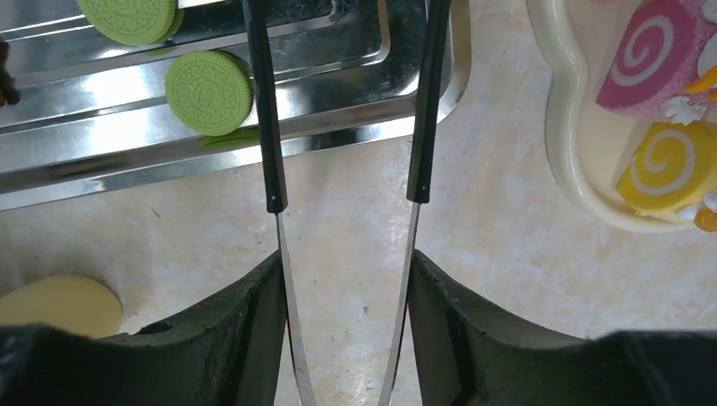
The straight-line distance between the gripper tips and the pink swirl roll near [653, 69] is 17.6 cm.
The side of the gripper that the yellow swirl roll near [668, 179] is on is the right.
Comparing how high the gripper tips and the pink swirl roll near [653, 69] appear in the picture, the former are lower.
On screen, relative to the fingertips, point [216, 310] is lower.
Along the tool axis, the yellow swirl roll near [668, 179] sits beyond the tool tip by 6.3 cm.
